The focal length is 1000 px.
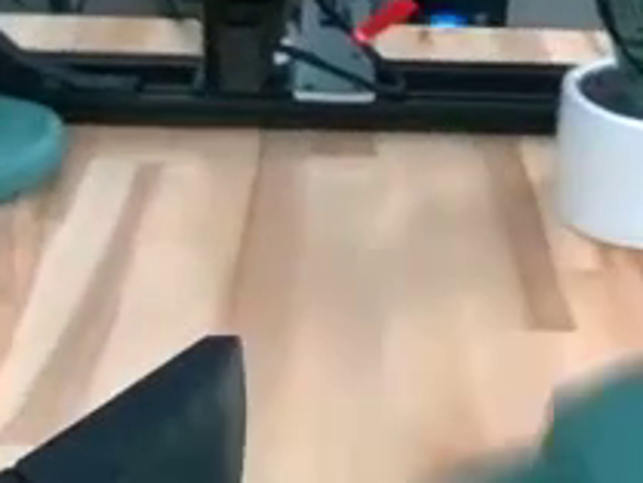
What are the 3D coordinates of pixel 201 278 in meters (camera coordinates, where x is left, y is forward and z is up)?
(0.060, 0.516, -0.018)

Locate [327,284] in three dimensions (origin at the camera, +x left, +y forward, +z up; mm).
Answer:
(-4, 511, -21)

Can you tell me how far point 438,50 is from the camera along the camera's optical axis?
74.0 centimetres

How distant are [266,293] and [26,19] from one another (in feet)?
1.343

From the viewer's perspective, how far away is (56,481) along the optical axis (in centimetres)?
7.4

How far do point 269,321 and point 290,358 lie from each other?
30 millimetres

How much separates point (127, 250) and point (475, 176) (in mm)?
210

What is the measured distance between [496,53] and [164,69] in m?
0.244

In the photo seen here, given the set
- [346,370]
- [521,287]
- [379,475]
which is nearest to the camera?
[379,475]

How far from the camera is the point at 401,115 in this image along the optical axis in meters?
0.645

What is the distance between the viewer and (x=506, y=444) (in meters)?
0.416

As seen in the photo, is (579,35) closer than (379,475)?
No

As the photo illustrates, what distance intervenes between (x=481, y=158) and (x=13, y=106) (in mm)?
285

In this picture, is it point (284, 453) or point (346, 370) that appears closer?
point (284, 453)

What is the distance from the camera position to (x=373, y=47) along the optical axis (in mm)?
669

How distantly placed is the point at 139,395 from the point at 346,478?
32.3 centimetres

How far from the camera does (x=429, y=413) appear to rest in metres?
0.433

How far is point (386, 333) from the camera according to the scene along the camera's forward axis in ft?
1.567

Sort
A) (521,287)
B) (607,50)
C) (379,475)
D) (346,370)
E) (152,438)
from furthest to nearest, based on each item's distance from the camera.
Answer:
1. (607,50)
2. (521,287)
3. (346,370)
4. (379,475)
5. (152,438)

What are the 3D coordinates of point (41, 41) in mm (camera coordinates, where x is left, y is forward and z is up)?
(207, 762, 150)

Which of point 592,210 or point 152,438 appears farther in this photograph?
point 592,210

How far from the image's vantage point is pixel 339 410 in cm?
43.5

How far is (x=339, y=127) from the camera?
650mm
